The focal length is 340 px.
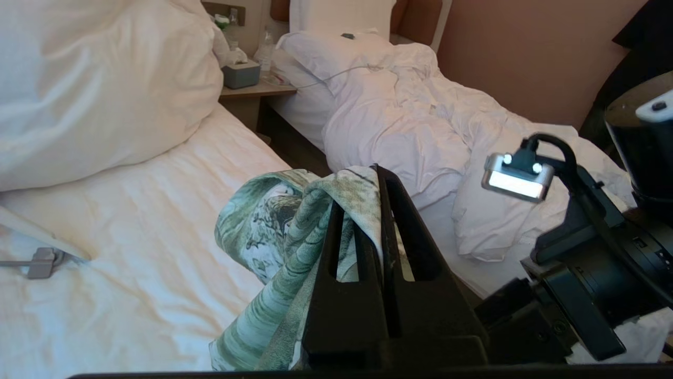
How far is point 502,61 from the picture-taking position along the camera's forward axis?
88.13 inches

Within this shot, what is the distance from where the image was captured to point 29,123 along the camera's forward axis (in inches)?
22.67

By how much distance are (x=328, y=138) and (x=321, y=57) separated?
16.47 inches

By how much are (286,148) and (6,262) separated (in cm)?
145.1

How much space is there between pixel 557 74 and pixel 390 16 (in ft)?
3.573

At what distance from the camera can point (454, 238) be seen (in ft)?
3.525

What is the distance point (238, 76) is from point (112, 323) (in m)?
1.148

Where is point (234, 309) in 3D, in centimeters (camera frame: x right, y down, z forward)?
(-16.8, 18.9, 55.1)

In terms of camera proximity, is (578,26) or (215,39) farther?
(578,26)

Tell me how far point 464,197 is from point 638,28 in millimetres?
1673

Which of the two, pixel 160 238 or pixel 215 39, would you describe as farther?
pixel 215 39

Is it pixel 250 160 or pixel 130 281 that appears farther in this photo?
pixel 250 160

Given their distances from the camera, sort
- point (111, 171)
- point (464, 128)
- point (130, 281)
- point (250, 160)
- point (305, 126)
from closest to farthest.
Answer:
point (130, 281)
point (111, 171)
point (250, 160)
point (464, 128)
point (305, 126)

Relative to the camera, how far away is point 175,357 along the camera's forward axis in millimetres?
472

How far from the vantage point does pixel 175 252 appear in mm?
612

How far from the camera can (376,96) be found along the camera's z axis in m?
1.296

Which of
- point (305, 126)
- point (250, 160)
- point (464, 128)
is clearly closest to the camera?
point (250, 160)

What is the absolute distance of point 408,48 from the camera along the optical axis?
163.1 cm

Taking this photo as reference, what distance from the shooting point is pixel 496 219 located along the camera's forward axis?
96.8 centimetres

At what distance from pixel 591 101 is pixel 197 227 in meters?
2.340

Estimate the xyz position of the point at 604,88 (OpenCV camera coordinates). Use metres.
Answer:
(1.542, -0.606, 1.935)

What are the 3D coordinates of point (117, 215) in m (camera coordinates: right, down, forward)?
(-0.425, 0.043, 0.649)

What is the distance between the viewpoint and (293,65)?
158.7cm
